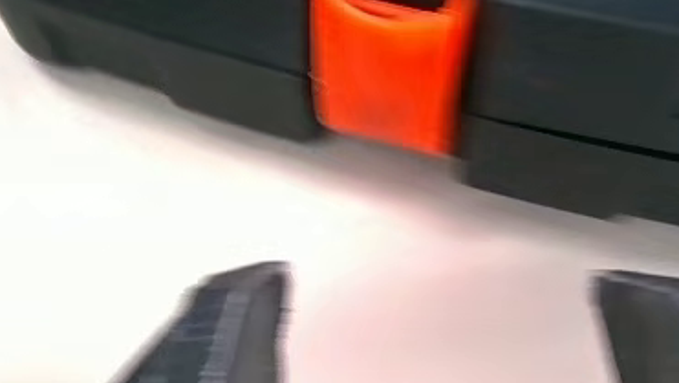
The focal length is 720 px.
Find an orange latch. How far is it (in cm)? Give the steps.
Position in the image: (388, 61)
Opposite edges: (312, 48), (462, 71)
Size in pixels = sqrt((462 - 312)**2 + (71 - 48)**2) = 152 px
Actual size ~ 3.1 cm
Depth = focal length * actual size / size in pixels = 720 * 3.1 / 152 = 14.7 cm
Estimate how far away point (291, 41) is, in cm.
14.8
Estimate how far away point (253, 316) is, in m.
0.085
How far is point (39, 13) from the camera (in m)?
0.171
